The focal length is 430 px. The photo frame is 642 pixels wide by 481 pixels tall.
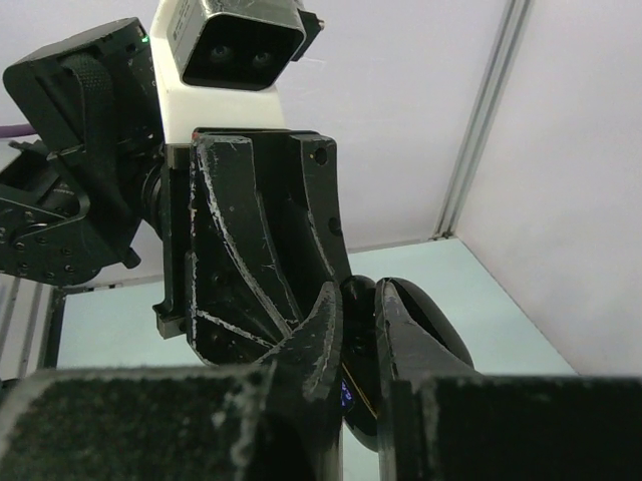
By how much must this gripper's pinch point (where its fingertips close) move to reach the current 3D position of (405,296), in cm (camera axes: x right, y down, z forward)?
(1.6, 0.2, 0.2)

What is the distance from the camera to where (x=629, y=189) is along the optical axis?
0.535 meters

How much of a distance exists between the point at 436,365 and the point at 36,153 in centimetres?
27.7

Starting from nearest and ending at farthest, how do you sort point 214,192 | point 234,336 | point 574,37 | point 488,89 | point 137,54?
point 214,192
point 234,336
point 137,54
point 574,37
point 488,89

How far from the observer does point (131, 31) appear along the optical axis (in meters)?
0.224

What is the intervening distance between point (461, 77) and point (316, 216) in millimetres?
650

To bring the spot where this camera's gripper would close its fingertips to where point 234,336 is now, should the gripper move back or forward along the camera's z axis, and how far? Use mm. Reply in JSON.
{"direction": "forward", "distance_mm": 39}

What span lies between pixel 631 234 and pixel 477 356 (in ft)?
0.914

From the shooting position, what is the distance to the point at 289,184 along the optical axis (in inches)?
7.68

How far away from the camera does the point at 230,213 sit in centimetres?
16.7

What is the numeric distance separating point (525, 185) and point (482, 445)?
0.767 meters

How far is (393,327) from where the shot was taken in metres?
0.100

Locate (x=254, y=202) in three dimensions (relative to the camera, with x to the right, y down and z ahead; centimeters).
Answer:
(-2.6, -1.5, 17.2)

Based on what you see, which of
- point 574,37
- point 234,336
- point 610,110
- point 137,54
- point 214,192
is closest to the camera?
point 214,192

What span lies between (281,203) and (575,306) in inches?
24.26

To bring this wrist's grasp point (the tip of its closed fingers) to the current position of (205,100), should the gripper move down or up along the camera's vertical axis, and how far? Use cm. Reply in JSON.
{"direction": "up", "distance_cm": 7.5}

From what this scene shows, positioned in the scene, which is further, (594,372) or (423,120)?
(423,120)

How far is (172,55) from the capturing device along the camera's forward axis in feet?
0.573

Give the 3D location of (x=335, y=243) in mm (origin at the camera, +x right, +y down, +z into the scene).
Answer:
(7, 1, 191)

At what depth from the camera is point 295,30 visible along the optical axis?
0.545 feet

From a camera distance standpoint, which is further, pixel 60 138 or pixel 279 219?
pixel 60 138

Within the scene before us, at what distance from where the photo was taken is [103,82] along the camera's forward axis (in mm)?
222

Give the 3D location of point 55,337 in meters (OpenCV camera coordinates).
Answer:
(-0.357, 0.131, 0.618)

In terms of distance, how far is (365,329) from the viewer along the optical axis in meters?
0.152

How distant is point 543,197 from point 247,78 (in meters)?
0.631

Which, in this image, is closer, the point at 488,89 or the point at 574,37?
the point at 574,37

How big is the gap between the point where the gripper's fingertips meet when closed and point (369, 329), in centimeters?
1.4
